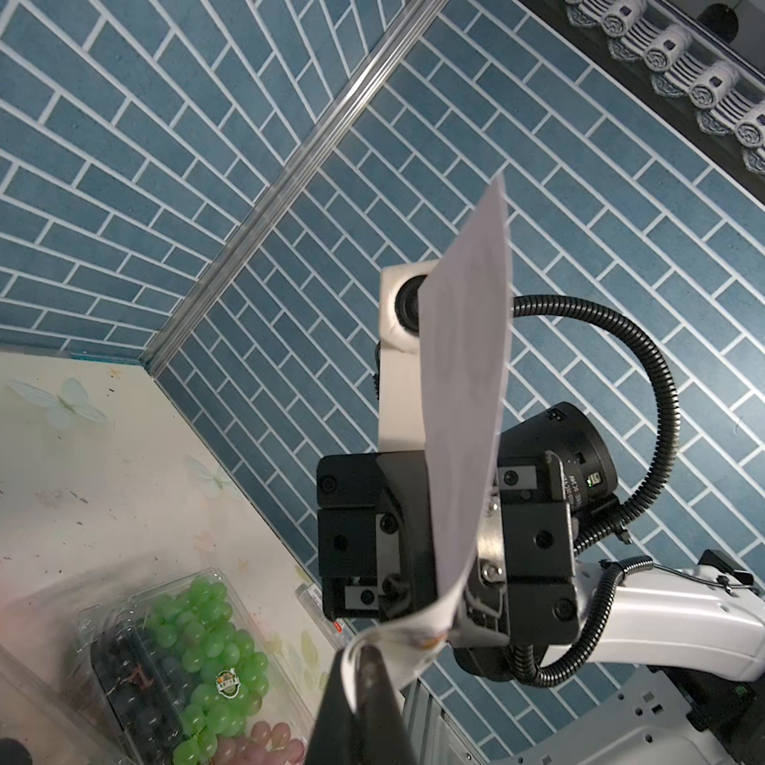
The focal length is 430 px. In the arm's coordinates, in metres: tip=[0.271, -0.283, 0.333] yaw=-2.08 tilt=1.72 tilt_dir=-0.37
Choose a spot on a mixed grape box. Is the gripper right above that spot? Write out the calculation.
Mixed grape box: pixel (190, 661)
Where the gripper would land: below the image
Error right in the image ≈ 0.041 m
Error up in the image ≈ 0.210 m
Image right, in the arm's axes = (cos(yaw), sin(yaw)) = (cos(-2.08), sin(-2.08)) = (-0.487, -0.873)
Image up, in the arm's axes = (-sin(yaw), cos(yaw)) = (0.873, -0.487)
Move = error right × image right + error up × image up = 0.041 × (-0.487, -0.873) + 0.210 × (0.873, -0.487) = (0.163, -0.138) m
Target = tip + move = (0.271, -0.283) + (0.163, -0.138) = (0.434, -0.421) m
Length of the move = √(0.163² + (-0.138)²) = 0.214 m
Lined up (within 0.02 m)? 0.214 ≥ 0.02, so no
